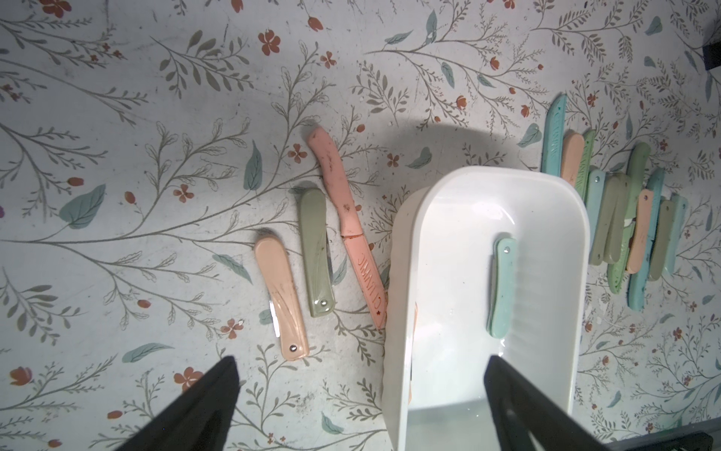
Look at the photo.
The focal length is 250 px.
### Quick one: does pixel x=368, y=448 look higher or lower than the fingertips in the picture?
lower

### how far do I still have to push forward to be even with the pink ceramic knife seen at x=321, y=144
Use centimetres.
~14.4 cm

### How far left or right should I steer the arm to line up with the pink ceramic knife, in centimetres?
3.1 cm left

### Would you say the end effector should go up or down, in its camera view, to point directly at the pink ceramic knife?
up

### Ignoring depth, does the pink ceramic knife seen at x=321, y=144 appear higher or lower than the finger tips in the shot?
higher

